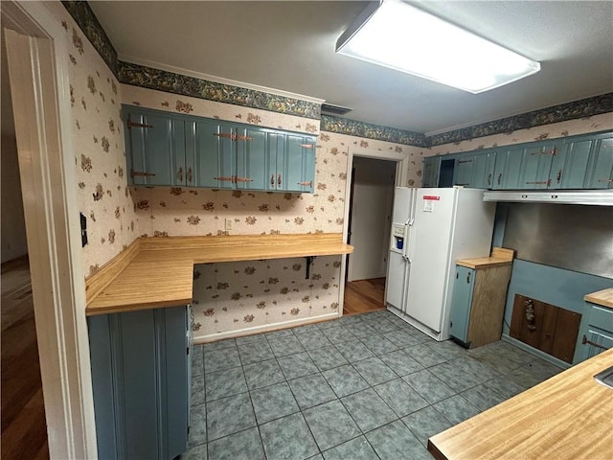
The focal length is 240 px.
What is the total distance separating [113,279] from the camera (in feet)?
4.83

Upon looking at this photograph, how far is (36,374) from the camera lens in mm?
1891

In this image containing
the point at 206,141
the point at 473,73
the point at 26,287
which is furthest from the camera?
the point at 26,287

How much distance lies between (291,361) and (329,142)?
2340 millimetres

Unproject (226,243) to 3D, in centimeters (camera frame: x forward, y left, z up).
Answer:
(238, 78, -14)

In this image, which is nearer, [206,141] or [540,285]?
[206,141]

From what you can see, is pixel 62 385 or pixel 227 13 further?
pixel 227 13

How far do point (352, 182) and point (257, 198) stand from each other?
2304 mm

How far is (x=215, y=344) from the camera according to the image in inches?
97.2

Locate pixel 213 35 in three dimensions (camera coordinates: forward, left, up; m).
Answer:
(1.51, 0.58, 1.20)

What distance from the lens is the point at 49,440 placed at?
1.11 meters

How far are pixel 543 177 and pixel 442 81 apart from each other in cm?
151

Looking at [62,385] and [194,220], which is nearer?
[62,385]

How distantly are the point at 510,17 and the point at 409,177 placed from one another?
2.26 meters

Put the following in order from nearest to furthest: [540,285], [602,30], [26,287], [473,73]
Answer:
[602,30]
[473,73]
[540,285]
[26,287]

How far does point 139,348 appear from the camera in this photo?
48.6 inches

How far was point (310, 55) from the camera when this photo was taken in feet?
5.47

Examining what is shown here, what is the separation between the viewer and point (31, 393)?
1.72m

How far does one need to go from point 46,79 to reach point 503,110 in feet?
11.3

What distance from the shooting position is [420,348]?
2549mm

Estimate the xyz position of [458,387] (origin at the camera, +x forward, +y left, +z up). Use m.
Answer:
(2.03, -1.27, -1.31)

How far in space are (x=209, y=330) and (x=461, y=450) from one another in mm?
2377

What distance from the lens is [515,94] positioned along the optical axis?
2098 millimetres
